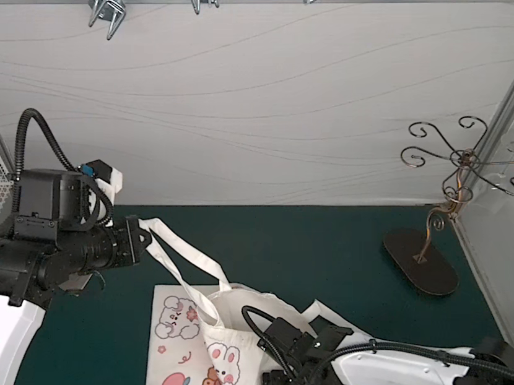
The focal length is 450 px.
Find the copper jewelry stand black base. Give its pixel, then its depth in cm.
(406, 249), 111.1 cm
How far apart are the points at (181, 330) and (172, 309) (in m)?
0.061
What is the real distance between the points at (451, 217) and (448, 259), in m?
0.202
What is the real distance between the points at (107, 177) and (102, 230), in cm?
8.1
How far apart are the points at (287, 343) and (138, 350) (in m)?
0.382
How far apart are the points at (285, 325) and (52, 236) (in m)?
0.407
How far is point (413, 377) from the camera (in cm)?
52.8
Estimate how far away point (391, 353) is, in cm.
57.2
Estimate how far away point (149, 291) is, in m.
1.057
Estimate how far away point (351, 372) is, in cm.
59.9
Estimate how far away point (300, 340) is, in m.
0.713
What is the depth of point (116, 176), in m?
0.633
